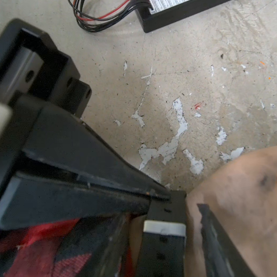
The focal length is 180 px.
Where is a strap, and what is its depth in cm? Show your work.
Location: (165, 245)
Edge pixels: (142, 234), (186, 236)
Size in the image = √((186 - 142)² + (236 - 234)²) = 44 px
Real size ≈ 2.2 cm
Depth = focal length · real size / size in the image = 180 · 2.2 / 44 = 9.0 cm
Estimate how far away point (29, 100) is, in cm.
7.5
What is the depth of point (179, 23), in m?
0.198
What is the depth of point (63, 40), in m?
0.194
